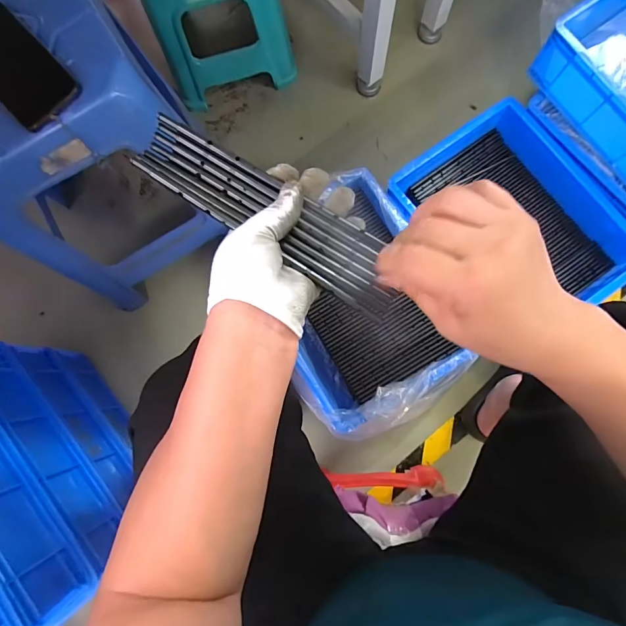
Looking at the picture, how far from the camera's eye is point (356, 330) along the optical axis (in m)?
0.710

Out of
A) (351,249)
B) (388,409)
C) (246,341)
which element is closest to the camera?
(246,341)

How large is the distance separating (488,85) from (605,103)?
10.54 inches

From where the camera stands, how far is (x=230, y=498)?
0.245m

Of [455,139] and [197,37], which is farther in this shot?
[197,37]

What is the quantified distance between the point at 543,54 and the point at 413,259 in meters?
0.749

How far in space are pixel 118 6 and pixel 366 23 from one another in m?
0.576

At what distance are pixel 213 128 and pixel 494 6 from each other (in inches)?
26.37

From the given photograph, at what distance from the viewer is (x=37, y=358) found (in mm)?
663

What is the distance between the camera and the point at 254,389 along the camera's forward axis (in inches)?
9.66

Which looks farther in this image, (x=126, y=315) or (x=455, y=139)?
(x=126, y=315)

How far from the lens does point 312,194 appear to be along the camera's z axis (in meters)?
0.296

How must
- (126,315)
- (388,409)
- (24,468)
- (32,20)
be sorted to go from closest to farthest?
(32,20) < (24,468) < (388,409) < (126,315)

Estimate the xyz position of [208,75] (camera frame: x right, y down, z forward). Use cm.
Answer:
(-22.0, -50.1, 79.3)

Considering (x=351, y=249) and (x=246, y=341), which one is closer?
(x=246, y=341)

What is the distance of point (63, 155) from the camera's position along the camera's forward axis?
43.6cm

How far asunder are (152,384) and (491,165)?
2.598 feet

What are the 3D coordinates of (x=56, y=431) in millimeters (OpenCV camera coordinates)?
(-388, 179, 569)

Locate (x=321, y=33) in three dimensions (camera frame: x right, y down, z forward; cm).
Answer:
(2.1, -65.4, 87.8)

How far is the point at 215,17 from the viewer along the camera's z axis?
2.892ft

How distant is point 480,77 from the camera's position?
848mm

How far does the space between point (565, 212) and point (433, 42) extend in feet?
1.656

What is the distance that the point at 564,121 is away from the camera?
28.99 inches
